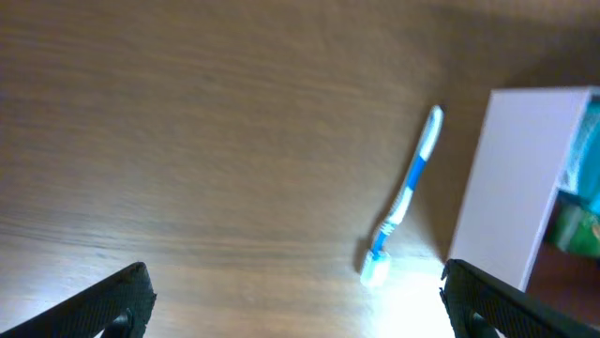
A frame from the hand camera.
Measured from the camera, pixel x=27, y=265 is 0.296m away.
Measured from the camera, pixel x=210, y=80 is 0.270m away.
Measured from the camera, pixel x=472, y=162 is 0.304m away.
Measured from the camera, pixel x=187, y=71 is 0.268m away.
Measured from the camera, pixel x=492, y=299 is 0.072m away.
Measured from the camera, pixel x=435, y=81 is 0.284m away.
